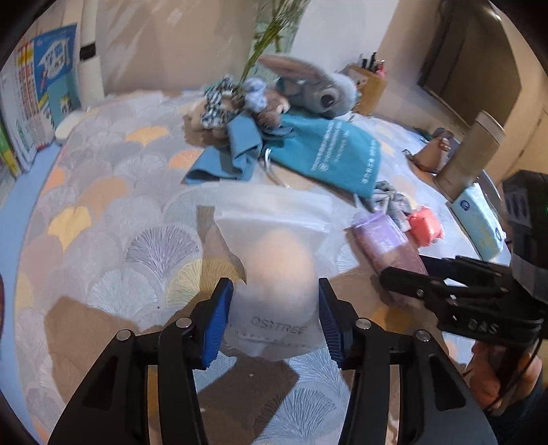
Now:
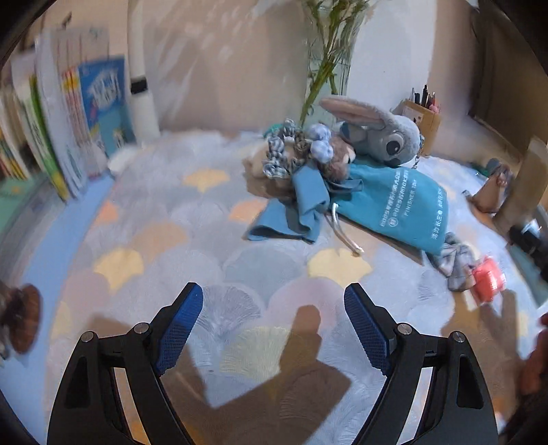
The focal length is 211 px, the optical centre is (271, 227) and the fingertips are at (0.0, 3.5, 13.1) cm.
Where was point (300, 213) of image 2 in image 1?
[233, 156]
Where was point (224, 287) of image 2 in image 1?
[164, 227]
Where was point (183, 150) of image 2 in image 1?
[126, 110]
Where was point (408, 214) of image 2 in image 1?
[338, 160]
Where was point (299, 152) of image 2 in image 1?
[235, 104]
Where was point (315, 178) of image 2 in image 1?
[248, 125]
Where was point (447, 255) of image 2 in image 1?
[380, 200]
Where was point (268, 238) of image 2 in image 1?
[204, 181]
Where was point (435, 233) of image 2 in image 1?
[366, 178]
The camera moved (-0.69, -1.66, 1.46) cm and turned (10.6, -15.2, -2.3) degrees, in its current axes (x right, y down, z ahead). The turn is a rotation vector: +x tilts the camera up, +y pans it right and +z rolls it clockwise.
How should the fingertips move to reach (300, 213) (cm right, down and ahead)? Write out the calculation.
Match in image 1: (233, 156)
Lens distortion: too large to triangulate
Depth ≈ 16.5 cm
Right of the camera = (x − centre x) × depth / focal length = (300 − 271) × 16.5 / 211 = 2.3 cm
Down from the camera = (y − centre y) × depth / focal length = (213 − 227) × 16.5 / 211 = -1.1 cm
Offset = (right, down, depth) − fingertips = (2.3, -1.1, 16.5) − (0.0, 3.5, 13.1) = (2.3, -4.6, 3.4) cm
If I closed now, would that point be between the fingertips? no
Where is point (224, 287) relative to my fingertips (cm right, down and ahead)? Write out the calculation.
Match in image 1: (164, 227)
Lens distortion: too large to triangulate
Depth ≈ 14.3 cm
Right of the camera ≈ -3.3 cm
Down from the camera ≈ 4.2 cm
Offset = (right, down, depth) − fingertips = (-3.3, 4.2, 14.3) − (0.0, 3.5, 13.1) = (-3.3, 0.7, 1.2) cm
If I closed now, would that point be between the fingertips? maybe
